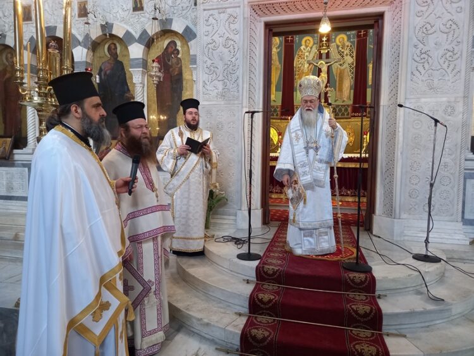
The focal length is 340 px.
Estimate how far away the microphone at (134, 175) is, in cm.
202.5
